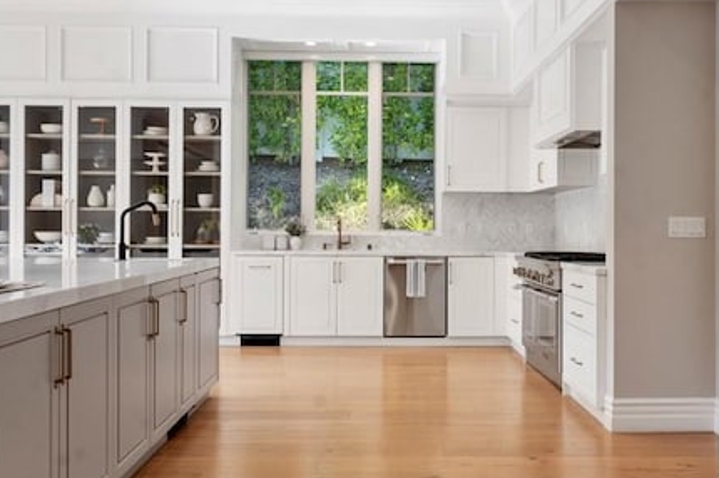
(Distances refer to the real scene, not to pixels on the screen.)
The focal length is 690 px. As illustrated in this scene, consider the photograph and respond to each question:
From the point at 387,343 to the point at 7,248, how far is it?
3444mm

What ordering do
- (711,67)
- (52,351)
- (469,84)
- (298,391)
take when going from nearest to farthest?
(52,351) → (711,67) → (298,391) → (469,84)

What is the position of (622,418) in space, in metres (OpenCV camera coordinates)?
(1.36, 0.92, 3.52)

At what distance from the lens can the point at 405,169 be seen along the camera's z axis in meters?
6.87

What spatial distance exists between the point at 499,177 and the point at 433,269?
1.05 m

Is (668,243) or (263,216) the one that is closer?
(668,243)

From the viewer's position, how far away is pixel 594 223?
5214 mm

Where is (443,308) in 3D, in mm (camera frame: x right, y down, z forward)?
(749, 610, 6080)

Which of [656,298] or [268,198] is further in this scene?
[268,198]

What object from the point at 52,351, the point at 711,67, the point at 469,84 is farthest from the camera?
the point at 469,84

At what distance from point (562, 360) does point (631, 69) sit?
6.09ft

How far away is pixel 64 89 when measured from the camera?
20.0 feet

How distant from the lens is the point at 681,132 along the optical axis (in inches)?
137

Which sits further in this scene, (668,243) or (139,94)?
(139,94)

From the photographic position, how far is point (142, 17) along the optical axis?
6079 millimetres

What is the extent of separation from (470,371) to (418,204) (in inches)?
88.8

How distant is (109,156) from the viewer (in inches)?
244

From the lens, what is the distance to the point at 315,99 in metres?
6.87

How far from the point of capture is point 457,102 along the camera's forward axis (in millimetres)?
6186

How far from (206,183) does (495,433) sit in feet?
12.2

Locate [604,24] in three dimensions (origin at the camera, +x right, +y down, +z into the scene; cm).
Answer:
(137, -120, 374)

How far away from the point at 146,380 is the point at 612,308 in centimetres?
228

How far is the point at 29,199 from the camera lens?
6211 mm
